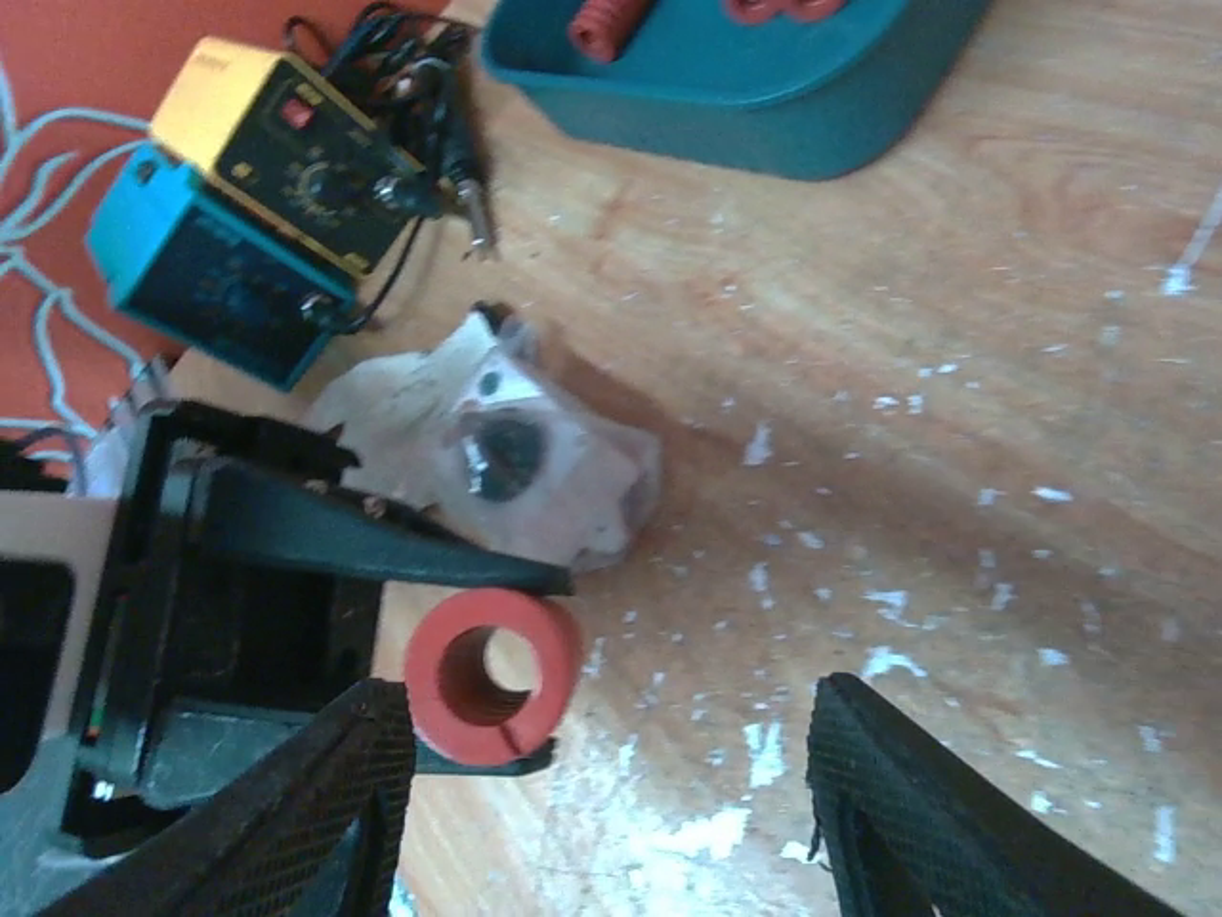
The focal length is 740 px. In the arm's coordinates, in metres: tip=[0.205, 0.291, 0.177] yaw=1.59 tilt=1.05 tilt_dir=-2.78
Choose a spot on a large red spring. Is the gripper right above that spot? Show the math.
Large red spring: at (600, 29)
Spot straight below the gripper: (897, 787)
Offset right in the image ~ -0.087 m
Offset up in the image ~ 0.391 m
Image right, in the arm's axes = (cos(yaw), sin(yaw)) = (cos(1.59), sin(1.59)) = (-0.019, 1.000)
Image up, in the arm's axes = (-sin(yaw), cos(yaw)) = (-1.000, -0.019)
Move = offset right * image right + offset up * image up = -0.087 * (-0.019, 1.000) + 0.391 * (-1.000, -0.019) = (-0.389, -0.094) m
Target = tip + move = (0.205, 0.291) + (-0.389, -0.094) = (-0.184, 0.197) m
Distance to move = sqrt((-0.389)**2 + (-0.094)**2) = 0.400 m
Lined up (within 0.02 m)? 0.400 >= 0.02, so no
